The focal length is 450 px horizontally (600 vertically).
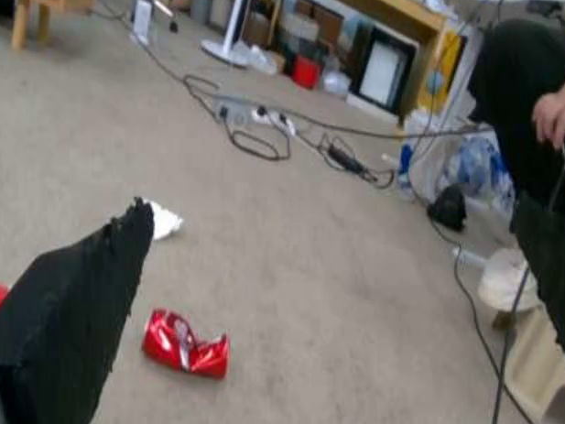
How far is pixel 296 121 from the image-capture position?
92.07 inches

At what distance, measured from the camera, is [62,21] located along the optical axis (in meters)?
2.08

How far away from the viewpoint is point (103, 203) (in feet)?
3.20

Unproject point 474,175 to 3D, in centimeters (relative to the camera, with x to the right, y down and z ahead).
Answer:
(107.9, -15.6, 244.1)

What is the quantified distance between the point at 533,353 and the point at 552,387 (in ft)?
0.22

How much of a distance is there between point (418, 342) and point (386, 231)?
1.791 feet

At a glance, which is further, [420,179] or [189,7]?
[189,7]

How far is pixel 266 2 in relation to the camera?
358.4 centimetres

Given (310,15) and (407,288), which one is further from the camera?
(310,15)

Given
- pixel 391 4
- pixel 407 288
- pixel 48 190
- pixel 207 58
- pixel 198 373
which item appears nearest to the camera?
pixel 198 373

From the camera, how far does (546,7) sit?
1545 mm

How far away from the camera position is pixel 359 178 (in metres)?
1.96

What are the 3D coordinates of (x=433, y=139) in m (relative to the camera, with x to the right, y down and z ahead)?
(0.691, -0.249, 1.999)

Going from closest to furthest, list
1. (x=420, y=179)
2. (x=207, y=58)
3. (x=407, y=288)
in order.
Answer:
(x=407, y=288)
(x=420, y=179)
(x=207, y=58)

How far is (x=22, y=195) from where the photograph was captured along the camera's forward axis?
885 millimetres

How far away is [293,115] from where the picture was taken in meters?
2.41

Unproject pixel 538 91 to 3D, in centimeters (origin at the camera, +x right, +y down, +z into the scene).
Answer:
(56.1, -19.9, 94.5)

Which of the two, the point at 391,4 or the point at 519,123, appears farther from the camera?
the point at 391,4

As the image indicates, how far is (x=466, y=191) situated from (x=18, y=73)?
2.13 meters

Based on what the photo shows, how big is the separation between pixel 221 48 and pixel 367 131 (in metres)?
1.04

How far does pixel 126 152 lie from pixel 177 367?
0.69m

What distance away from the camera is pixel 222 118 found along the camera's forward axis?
181.4 cm

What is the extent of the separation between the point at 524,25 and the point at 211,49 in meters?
2.16
